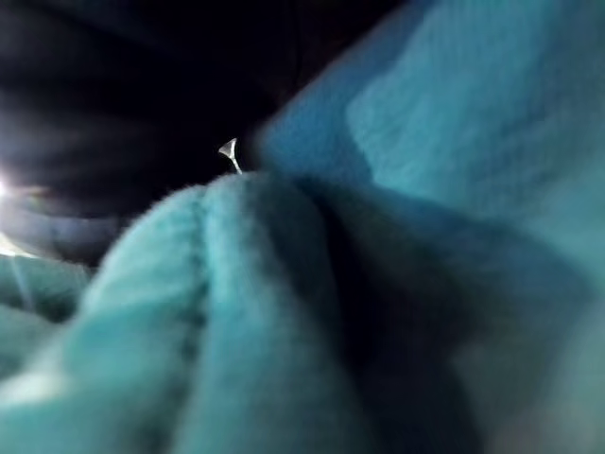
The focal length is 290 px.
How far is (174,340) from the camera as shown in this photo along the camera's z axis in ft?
0.144

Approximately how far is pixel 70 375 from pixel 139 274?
0.017m

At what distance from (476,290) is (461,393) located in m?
0.019

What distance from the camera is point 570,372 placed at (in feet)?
0.144

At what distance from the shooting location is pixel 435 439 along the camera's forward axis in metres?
0.047

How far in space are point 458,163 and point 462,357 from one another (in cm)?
3.7

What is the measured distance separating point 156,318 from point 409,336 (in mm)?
48

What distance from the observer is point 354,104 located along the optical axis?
0.207 feet

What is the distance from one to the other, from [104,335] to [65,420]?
1.2 centimetres

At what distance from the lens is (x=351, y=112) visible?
0.064 metres

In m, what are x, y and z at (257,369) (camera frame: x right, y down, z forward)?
(-0.005, 0.018, 0.040)

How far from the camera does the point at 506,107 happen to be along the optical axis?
0.050 meters

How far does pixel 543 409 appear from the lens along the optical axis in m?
0.043

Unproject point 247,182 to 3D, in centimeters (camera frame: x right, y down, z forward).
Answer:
(-0.9, -1.1, 5.8)

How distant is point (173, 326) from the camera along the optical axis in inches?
1.78

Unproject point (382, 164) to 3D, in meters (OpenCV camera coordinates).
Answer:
(0.019, -0.016, 0.063)

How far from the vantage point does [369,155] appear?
0.063 m

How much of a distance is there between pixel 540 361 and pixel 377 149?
0.158ft
